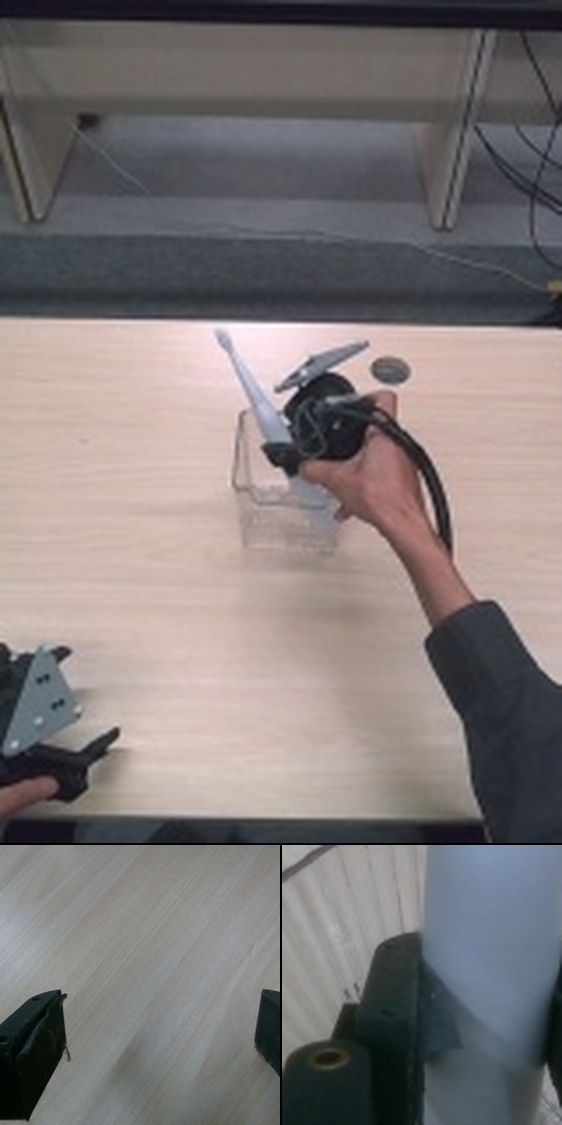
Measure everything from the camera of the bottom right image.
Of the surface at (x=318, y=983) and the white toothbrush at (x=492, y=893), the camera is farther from the surface at (x=318, y=983).
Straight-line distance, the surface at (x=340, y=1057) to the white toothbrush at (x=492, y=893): 3 cm.
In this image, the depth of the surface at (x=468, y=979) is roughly 9 cm.
